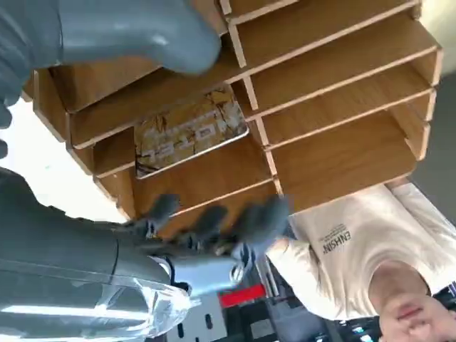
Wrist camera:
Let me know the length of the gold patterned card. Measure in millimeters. About 54 millimetres
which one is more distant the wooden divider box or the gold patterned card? The wooden divider box
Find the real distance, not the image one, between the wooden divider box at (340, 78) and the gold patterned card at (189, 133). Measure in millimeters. About 88 millimetres
